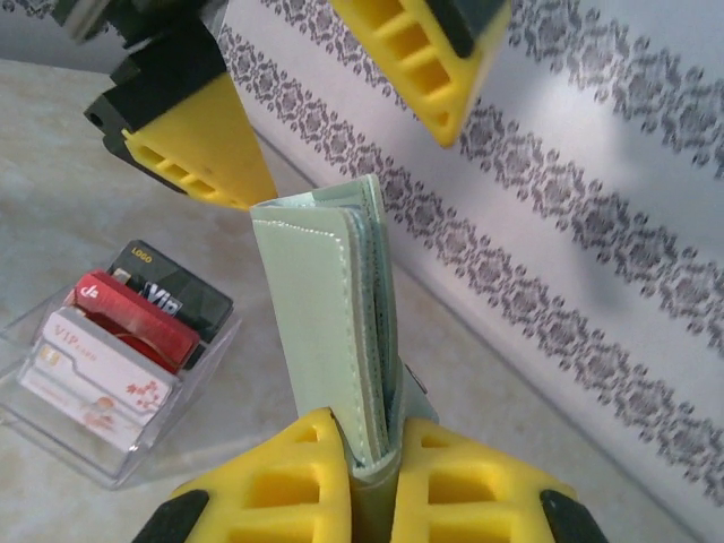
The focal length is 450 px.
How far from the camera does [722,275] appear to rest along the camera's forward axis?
1.499 ft

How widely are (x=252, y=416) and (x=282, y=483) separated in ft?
0.96

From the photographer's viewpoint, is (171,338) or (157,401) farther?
(171,338)

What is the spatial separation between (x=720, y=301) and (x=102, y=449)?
22.61 inches

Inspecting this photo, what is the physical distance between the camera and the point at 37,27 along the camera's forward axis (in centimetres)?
60.3

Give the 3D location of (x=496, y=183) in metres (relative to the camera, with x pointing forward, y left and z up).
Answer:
(0.566, -0.170, 0.118)

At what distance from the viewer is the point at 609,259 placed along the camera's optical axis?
20.14 inches

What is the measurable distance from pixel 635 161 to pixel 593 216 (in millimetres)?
71

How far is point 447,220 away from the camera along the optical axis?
0.61 metres

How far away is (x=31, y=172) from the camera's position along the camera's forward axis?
0.42 meters

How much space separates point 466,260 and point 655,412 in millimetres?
286

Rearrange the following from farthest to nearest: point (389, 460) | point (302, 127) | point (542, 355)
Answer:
point (302, 127)
point (542, 355)
point (389, 460)

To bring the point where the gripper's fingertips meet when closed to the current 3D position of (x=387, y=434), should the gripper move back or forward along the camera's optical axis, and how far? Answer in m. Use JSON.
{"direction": "back", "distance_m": 0.019}

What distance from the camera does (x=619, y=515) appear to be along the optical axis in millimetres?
464

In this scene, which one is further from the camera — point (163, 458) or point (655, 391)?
point (655, 391)

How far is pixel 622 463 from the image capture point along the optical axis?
1.775 feet

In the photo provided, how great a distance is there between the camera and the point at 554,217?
53.5cm

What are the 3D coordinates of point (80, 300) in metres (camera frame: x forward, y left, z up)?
(0.289, 0.184, -0.016)

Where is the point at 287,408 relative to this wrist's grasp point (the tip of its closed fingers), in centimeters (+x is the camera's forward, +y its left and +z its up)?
(27.3, 6.2, -7.4)

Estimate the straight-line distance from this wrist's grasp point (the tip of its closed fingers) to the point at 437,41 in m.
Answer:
0.09

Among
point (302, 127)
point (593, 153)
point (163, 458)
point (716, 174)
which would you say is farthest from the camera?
point (302, 127)

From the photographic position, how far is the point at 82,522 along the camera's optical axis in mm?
244

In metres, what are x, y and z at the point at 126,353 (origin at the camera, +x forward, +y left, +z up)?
(0.270, 0.144, -0.047)

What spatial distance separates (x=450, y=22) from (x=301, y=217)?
0.06 meters

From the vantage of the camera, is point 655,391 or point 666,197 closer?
point 666,197

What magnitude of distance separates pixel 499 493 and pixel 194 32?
0.20 m

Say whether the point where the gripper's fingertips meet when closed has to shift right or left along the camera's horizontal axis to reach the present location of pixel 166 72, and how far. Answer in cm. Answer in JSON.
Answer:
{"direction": "left", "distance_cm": 7.9}
